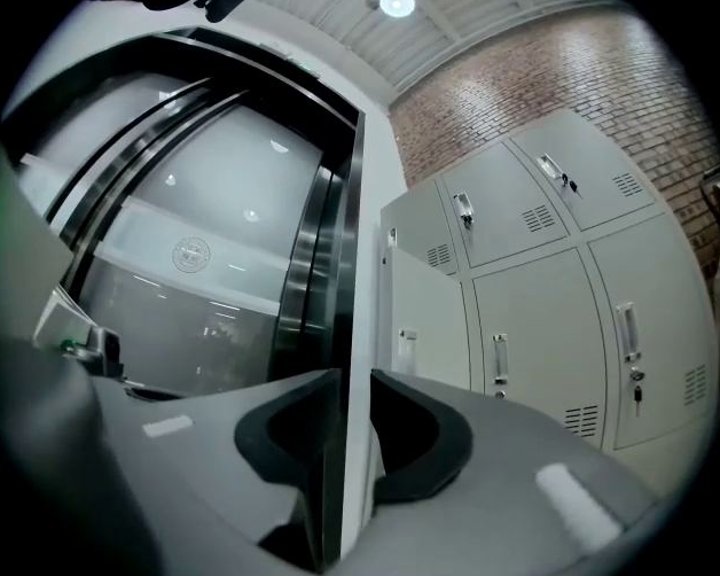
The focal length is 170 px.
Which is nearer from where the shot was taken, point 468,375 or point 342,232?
point 468,375

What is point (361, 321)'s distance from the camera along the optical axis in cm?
57.1

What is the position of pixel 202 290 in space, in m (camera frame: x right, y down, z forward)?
(-0.510, 0.010, 0.447)

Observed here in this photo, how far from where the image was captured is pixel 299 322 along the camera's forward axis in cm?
63.9

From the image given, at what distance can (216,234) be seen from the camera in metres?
0.509

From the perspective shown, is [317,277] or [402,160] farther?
[402,160]

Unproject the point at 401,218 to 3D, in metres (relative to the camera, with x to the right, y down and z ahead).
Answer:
(0.171, -0.283, 0.667)

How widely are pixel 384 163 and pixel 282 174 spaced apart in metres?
0.790

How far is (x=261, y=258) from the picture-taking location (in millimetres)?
615

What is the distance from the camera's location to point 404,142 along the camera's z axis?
158.1 cm

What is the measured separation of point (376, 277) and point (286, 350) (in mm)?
440

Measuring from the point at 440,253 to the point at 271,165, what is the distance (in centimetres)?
91.0

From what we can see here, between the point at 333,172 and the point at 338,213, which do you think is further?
the point at 333,172

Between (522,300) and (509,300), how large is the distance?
28mm

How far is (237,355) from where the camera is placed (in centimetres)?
47.6

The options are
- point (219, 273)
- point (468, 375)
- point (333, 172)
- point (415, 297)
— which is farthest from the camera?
point (333, 172)

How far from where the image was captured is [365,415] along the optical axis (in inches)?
18.53

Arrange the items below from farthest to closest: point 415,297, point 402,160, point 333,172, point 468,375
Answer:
1. point 402,160
2. point 333,172
3. point 468,375
4. point 415,297

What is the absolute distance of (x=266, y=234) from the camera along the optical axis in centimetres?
65.0

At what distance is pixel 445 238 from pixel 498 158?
1.099ft

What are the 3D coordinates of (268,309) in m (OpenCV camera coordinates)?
(-0.333, 0.078, 0.588)

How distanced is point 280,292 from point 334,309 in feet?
0.869

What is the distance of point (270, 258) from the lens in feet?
2.094
